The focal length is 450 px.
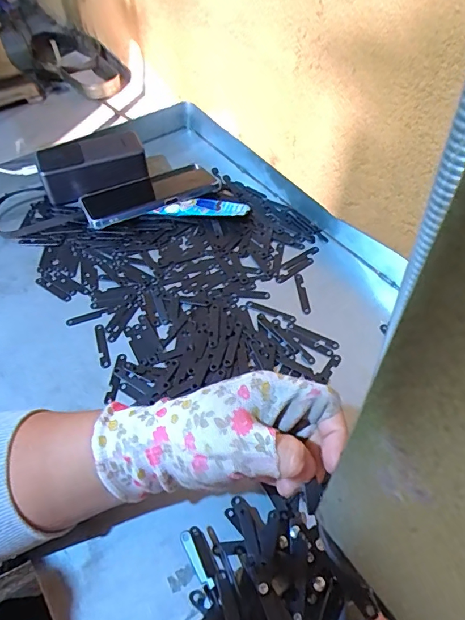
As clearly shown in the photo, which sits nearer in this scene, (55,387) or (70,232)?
(55,387)

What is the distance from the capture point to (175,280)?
1.565 feet

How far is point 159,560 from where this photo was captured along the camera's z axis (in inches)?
12.30

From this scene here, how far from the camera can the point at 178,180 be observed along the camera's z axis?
0.623 meters

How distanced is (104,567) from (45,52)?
2.636 m

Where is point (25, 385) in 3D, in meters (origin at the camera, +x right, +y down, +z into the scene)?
(-0.185, 0.068, 0.405)

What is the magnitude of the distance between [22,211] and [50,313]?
17.9 cm

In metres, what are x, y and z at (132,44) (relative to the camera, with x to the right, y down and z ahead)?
(-0.436, -1.164, 1.979)

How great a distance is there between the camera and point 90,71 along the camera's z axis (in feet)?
7.816

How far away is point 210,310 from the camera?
447 millimetres

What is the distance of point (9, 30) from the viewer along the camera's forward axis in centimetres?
235.0

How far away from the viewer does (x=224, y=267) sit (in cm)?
49.0

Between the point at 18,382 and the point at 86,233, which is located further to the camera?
the point at 86,233

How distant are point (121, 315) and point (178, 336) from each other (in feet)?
0.217

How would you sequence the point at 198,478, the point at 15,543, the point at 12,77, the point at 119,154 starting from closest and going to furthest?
the point at 198,478 < the point at 15,543 < the point at 119,154 < the point at 12,77

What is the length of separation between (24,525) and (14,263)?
313mm

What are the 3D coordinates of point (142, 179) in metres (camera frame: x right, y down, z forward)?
(-0.116, -0.169, 0.585)

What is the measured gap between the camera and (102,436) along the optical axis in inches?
10.56

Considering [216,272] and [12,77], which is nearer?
[216,272]

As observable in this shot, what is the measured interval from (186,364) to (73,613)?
19.7 centimetres

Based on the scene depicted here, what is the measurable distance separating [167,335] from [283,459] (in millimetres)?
218

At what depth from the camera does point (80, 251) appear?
1.689 ft

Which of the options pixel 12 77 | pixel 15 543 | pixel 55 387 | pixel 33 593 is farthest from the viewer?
pixel 12 77
